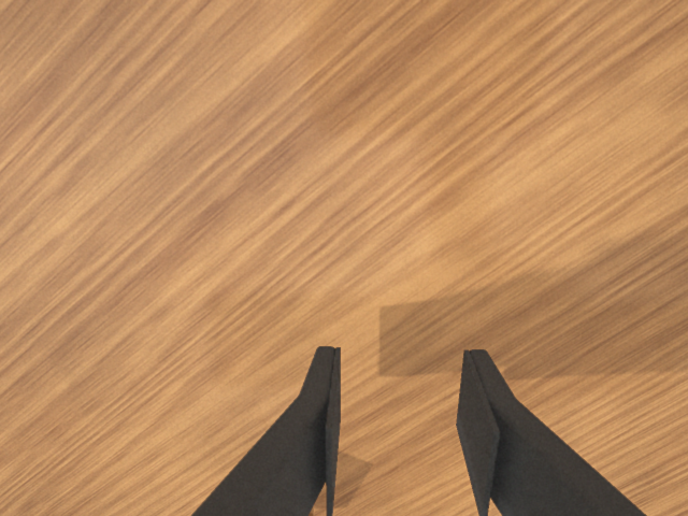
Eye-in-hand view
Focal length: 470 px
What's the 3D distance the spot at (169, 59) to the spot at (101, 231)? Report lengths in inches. 2.0 in
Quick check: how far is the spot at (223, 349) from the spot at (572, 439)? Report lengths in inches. 4.5 in
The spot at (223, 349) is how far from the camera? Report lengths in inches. 5.7 in
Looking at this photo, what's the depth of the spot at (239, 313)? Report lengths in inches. 5.5 in
